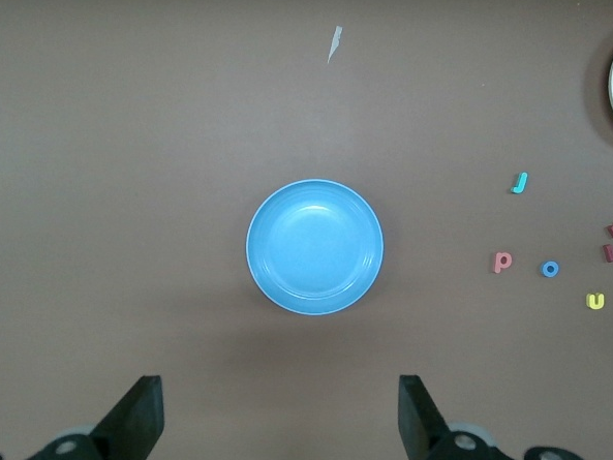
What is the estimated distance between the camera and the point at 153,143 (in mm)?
580

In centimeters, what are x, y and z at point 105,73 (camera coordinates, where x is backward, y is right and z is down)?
(-57.0, -28.7, -22.3)

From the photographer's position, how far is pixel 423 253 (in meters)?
0.608

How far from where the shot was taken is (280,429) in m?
0.624

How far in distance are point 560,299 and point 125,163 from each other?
0.695 m

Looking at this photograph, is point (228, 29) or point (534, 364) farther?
point (534, 364)

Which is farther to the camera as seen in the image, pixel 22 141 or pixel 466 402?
pixel 466 402

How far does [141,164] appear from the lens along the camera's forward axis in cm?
58.3

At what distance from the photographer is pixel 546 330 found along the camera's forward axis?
0.626 metres

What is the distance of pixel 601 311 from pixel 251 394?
0.566 meters

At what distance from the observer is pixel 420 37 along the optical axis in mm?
581

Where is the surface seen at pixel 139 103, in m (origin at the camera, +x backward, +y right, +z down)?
(-0.575, -0.241, -0.181)

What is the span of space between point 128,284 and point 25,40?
0.374m

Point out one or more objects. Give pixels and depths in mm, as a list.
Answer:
- blue plate (314,246): 596 mm

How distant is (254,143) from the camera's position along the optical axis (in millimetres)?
586

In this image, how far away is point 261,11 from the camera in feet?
1.870

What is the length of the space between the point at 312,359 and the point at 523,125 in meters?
0.476

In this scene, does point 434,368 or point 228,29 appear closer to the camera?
point 228,29
